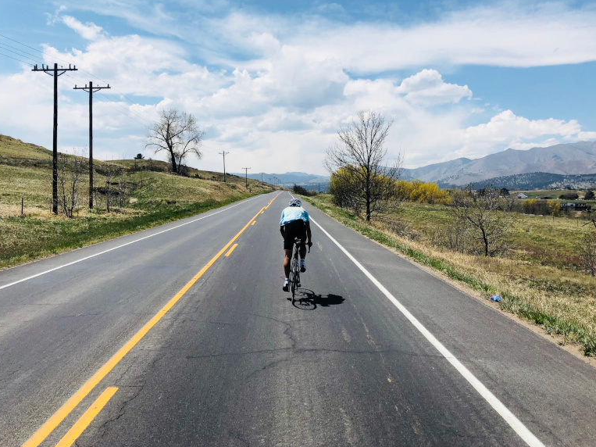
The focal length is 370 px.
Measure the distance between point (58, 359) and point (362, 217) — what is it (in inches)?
1124

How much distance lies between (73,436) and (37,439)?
0.27 m

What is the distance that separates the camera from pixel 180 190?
5125 centimetres

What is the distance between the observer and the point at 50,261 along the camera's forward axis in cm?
1056

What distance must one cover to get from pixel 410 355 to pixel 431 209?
224 feet

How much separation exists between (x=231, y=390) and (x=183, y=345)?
1327mm

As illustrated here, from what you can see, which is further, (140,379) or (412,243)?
(412,243)

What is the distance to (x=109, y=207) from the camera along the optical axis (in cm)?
3009

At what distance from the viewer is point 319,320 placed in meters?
5.78

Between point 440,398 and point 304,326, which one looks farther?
point 304,326

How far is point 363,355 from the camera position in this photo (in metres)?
4.55

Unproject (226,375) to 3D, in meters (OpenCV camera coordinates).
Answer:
(-0.77, 1.62, 3.93)

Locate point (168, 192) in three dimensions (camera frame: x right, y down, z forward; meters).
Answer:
(-17.34, -4.13, 48.46)

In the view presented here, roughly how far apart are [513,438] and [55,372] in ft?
14.6

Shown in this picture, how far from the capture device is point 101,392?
11.6 feet

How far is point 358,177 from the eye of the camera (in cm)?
2692

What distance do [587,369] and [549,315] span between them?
2082 mm

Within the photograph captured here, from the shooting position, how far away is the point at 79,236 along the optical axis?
1584 cm

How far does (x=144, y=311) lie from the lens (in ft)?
19.7

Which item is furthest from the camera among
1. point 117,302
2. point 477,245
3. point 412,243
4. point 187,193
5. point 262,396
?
point 187,193

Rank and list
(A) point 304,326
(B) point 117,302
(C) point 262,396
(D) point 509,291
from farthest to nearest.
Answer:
(D) point 509,291 > (B) point 117,302 > (A) point 304,326 > (C) point 262,396

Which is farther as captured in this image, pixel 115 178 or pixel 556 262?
pixel 115 178

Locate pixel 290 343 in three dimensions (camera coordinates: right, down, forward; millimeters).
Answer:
(-97, 1574, 4871)
